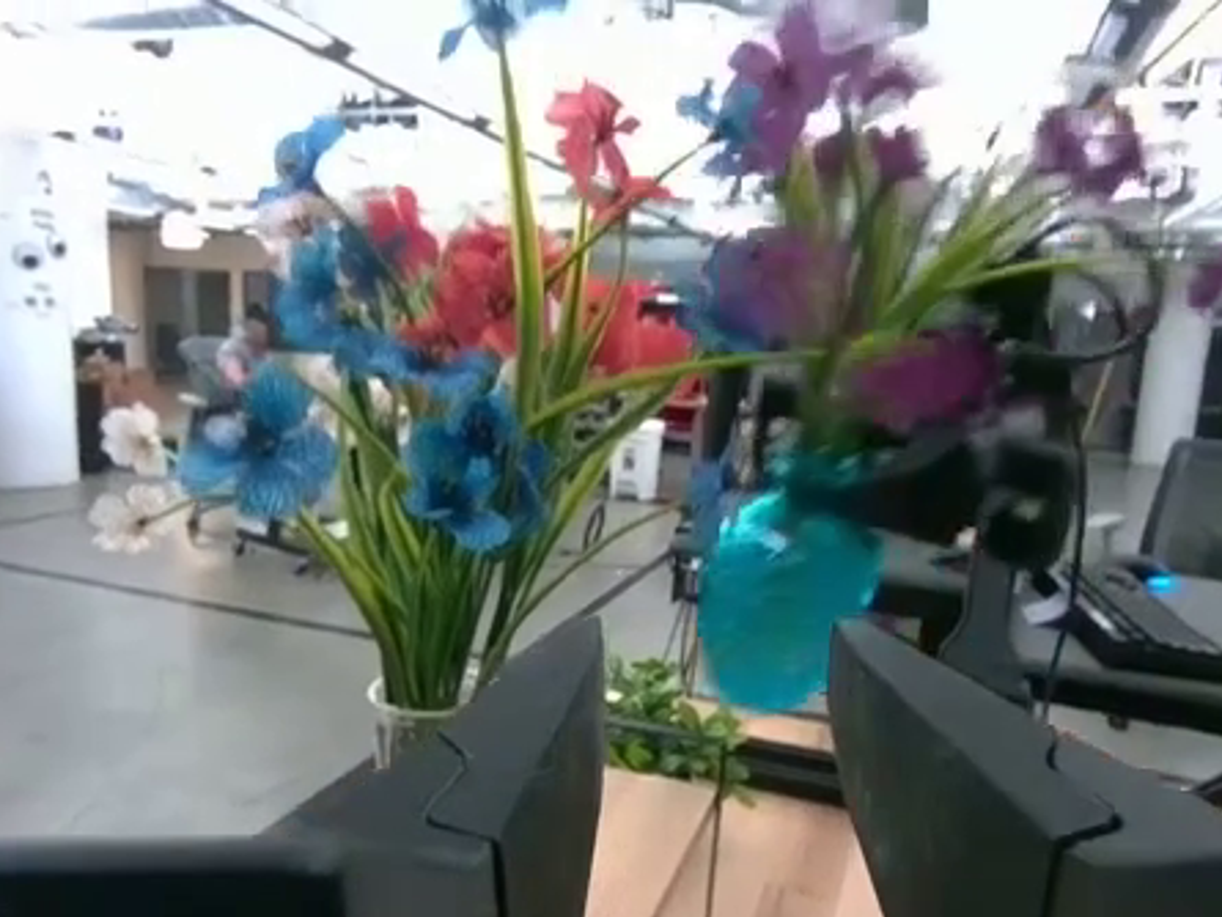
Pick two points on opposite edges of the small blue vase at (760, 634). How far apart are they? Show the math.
Physical size ≈ 10.3 cm
Edge pixels: (728, 700), (821, 514)
Apparent size = √((821 − 728)² + (700 − 514)²) = 208 px
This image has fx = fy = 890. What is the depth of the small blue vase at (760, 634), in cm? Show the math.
Distance = focal length × physical size / apparent size = 890 × 10.3 / 208 = 44.1 cm
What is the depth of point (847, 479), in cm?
41.3
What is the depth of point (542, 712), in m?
0.079
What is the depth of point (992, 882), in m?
0.067
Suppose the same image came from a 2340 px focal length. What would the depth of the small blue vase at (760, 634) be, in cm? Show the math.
Distance = focal length × physical size / apparent size = 2340 × 10.3 / 208 = 115.9 cm
